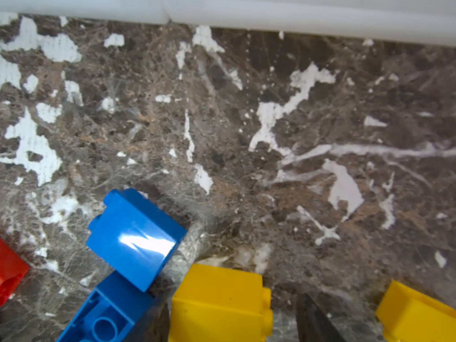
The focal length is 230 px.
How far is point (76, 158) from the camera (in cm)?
12.7
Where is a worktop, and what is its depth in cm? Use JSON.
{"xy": [365, 184], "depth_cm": 11.1}
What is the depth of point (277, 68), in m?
0.110
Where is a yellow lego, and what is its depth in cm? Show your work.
Position in the image: (216, 321)
Opposite edges: (171, 319), (272, 328)
Size in pixels = sqrt((272 - 171)^2 + (328 - 319)^2) = 101 px
Real size: about 4.3 cm
Depth = focal length * real size / size in pixels = 230 * 4.3 / 101 = 9.8 cm
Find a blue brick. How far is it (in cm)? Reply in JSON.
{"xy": [137, 242], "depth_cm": 11.1}
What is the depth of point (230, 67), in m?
0.113
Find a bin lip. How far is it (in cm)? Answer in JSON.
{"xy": [329, 12], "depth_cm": 7.5}
